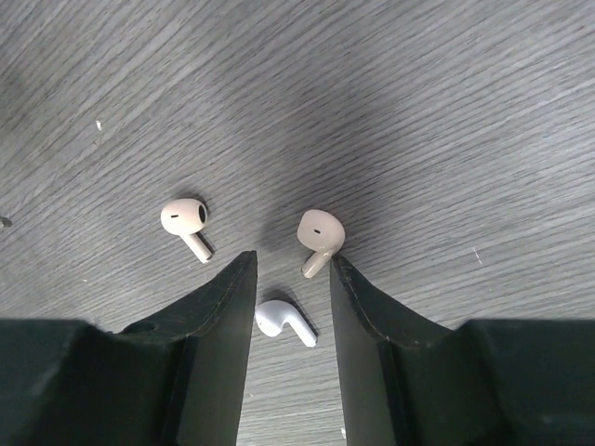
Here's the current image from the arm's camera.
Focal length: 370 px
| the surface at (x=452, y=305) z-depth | 5.7 inches |
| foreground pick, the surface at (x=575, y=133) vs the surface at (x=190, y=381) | the surface at (x=190, y=381) |
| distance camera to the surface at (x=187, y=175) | 5.9 inches |
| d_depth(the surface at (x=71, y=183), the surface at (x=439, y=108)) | 2.1 inches |
